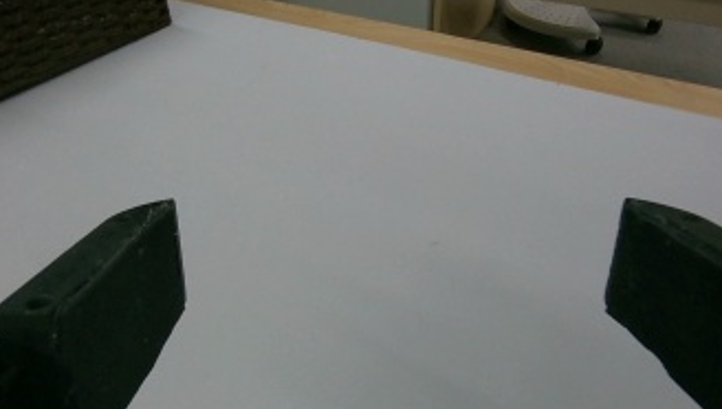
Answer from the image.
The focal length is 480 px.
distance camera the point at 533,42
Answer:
1800 mm
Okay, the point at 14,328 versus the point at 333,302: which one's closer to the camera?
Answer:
the point at 14,328
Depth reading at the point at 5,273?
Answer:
264 mm
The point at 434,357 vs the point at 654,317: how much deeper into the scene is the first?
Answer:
139 mm
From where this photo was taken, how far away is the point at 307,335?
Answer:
232 mm
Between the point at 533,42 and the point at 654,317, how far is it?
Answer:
1928 mm
